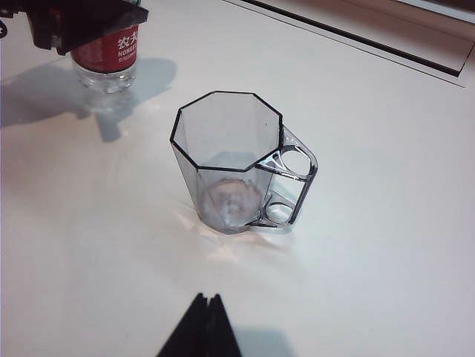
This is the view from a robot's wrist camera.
Q: Tell me how wide the mug is. Use a full sentence.
A: The breadth of the mug is about 3.5 in.
Q: Can you tell how far the mug is from the camera? Use a full sentence.
A: The distance between the lens and the mug is 11.3 in.
